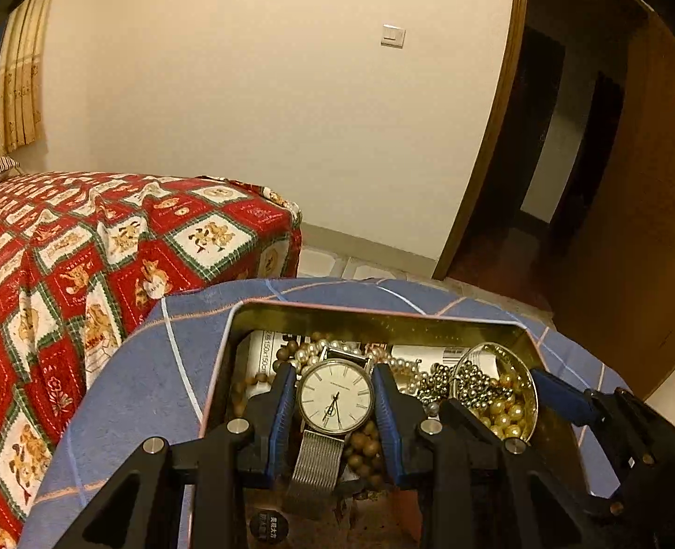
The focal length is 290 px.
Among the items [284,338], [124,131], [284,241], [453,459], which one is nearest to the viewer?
[453,459]

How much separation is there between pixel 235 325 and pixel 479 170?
1.218 meters

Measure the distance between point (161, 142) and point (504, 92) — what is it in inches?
65.94

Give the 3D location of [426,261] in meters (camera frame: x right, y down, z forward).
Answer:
(0.435, -0.068, 1.364)

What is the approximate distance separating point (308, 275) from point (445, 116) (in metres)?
0.905

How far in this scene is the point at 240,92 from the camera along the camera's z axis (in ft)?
3.478

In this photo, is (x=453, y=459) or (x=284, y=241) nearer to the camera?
(x=453, y=459)

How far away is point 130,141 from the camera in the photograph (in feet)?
4.161

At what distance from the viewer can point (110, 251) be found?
0.743 feet

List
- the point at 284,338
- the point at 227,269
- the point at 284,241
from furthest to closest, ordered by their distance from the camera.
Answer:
the point at 284,241, the point at 227,269, the point at 284,338

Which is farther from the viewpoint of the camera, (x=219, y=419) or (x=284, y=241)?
(x=284, y=241)

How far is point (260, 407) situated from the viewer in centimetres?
8.6

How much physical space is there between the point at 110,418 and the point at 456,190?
1291 mm

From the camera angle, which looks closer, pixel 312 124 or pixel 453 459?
pixel 453 459

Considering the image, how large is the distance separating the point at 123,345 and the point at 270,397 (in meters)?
0.133

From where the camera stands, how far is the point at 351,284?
10.13 inches

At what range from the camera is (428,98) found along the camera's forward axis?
942 mm

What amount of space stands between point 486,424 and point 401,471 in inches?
4.22

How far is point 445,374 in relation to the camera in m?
0.168

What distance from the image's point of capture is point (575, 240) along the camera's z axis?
1256 mm

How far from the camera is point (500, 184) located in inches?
96.78

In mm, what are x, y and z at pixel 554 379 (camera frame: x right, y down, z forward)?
(132, 60, 128)

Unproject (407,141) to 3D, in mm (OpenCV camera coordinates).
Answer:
(286, -548, 1069)
